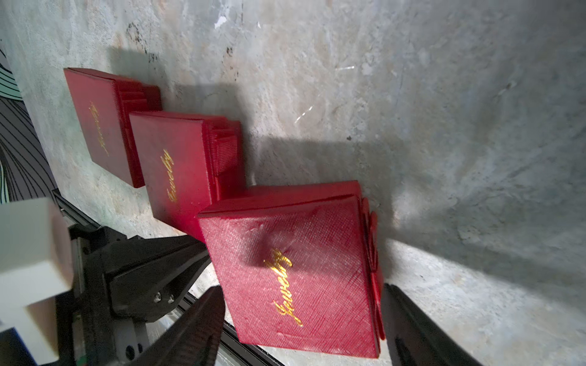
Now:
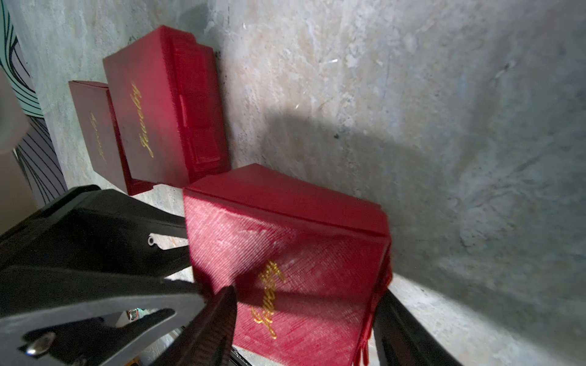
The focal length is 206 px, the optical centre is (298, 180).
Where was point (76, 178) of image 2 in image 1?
[64, 166]
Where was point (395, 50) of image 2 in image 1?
[409, 63]
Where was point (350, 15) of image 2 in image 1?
[368, 25]
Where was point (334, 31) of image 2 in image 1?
[351, 39]
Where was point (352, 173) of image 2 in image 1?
[363, 173]
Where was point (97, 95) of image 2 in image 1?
[98, 86]
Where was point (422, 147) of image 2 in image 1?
[429, 152]
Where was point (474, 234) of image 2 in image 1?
[469, 229]
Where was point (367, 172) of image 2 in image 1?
[376, 172]
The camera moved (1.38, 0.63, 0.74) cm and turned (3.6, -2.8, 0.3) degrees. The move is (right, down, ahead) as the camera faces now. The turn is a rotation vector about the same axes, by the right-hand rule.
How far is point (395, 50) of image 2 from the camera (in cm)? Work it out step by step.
Match in image 1: (409, 63)
Lens distortion: small, but non-square pixels can throw off triangulation
Depth ≈ 8.4 cm
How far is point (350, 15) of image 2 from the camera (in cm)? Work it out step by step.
Match in image 1: (368, 25)
Lens distortion: small, but non-square pixels can throw off triangulation
Depth ≈ 8.9 cm
